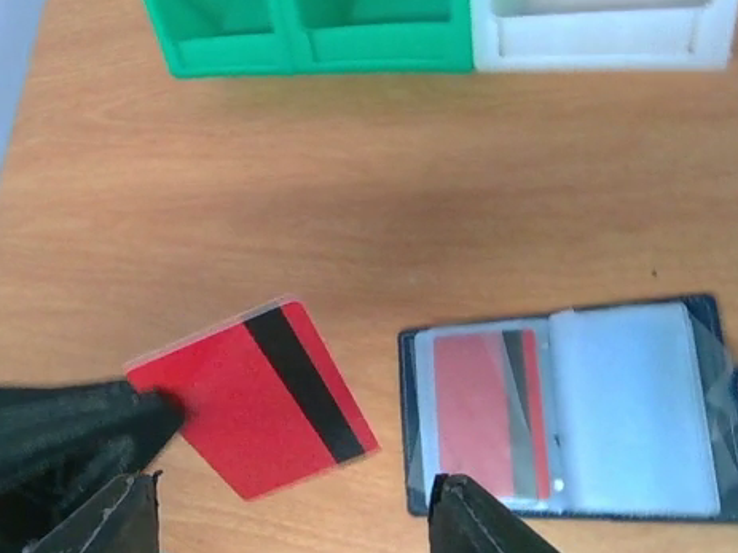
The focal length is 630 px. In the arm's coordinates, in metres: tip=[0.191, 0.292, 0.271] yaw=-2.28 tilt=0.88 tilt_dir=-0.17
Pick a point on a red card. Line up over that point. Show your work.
Red card: at (273, 415)
Going straight down, the gripper lands at: (572, 477)
Error right in the image ≈ -0.057 m
Error up in the image ≈ 0.021 m
Image right, in the arm's axes = (cos(yaw), sin(yaw)) = (cos(-2.28), sin(-2.28)) = (-0.651, -0.759)
Image up, in the arm's axes = (-sin(yaw), cos(yaw)) = (0.759, -0.651)
Move = error right × image right + error up × image up = -0.057 × (-0.651, -0.759) + 0.021 × (0.759, -0.651) = (0.053, 0.030) m
Goal = tip + move = (0.191, 0.292) + (0.053, 0.030) = (0.244, 0.322) m
Distance to move = √(0.053² + 0.030²) = 0.061 m
Lined up before the move (within 0.02 m)? 0.061 ≥ 0.02, so no
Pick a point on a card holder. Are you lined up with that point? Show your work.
Card holder: at (592, 411)
Going straight down, the gripper lands at: (572, 477)
Error right in the image ≈ 0.012 m
Error up in the image ≈ 0.030 m
Image right, in the arm's axes = (cos(yaw), sin(yaw)) = (cos(-2.28), sin(-2.28)) = (-0.651, -0.759)
Image up, in the arm's axes = (-sin(yaw), cos(yaw)) = (0.759, -0.651)
Move = error right × image right + error up × image up = 0.012 × (-0.651, -0.759) + 0.030 × (0.759, -0.651) = (0.015, -0.029) m
Goal = tip + move = (0.191, 0.292) + (0.015, -0.029) = (0.206, 0.263) m
Distance to move = √(0.015² + (-0.029)²) = 0.033 m
Lined up (within 0.02 m)? 0.033 ≥ 0.02, so no
